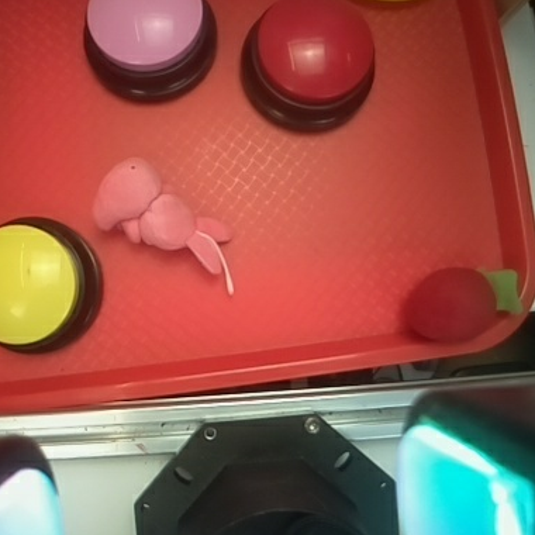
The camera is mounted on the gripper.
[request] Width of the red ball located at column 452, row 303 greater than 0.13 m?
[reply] no
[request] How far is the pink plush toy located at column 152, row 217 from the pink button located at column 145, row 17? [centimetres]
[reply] roughly 12.1 cm
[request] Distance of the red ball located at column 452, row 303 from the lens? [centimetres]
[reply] 27.4 cm.
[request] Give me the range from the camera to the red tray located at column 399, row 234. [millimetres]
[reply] It's about 304 mm away.
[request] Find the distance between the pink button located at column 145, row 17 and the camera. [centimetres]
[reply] Close to 27.1 cm.
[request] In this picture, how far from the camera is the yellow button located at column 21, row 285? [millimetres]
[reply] Depth: 259 mm.
